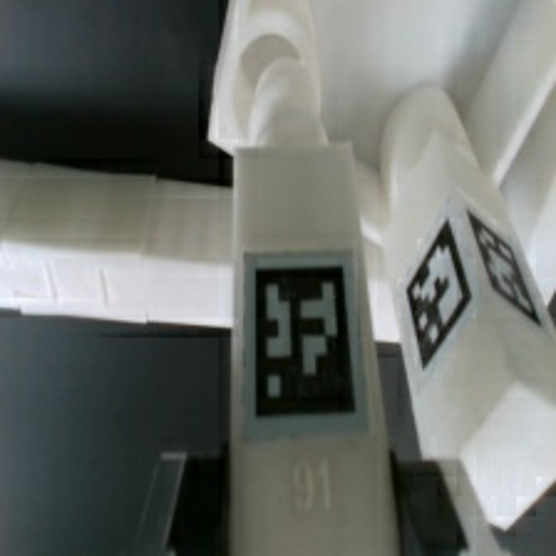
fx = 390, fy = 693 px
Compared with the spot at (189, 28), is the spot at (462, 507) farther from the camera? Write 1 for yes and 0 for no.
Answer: 0
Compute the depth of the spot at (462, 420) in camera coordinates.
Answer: 4.0 inches
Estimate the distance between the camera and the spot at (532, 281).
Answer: 4.8 inches
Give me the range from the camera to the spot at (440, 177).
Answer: 5.1 inches
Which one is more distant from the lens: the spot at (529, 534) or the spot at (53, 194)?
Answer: the spot at (529, 534)
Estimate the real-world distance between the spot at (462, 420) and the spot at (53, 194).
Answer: 6.2 inches
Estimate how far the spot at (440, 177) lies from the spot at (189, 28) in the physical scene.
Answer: 3.8 inches
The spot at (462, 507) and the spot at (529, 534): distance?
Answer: 12.1 inches
